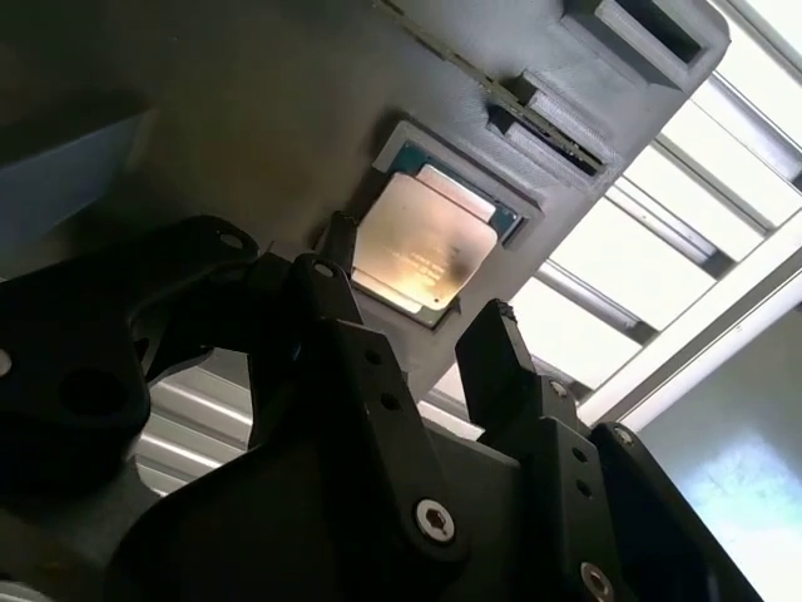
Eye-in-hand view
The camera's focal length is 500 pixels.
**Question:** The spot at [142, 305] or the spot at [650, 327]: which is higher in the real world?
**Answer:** The spot at [142, 305]

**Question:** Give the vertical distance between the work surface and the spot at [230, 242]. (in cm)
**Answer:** About 7.3cm

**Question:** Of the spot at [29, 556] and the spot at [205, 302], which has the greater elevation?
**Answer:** The spot at [29, 556]

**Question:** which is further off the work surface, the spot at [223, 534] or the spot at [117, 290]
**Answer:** The spot at [223, 534]

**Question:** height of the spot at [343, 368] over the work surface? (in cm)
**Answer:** About 10.5cm

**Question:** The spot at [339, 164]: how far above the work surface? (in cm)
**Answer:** About 0.0cm

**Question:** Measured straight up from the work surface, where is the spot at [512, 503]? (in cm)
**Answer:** About 11.7cm

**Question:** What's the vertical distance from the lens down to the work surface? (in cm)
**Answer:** About 16.6cm

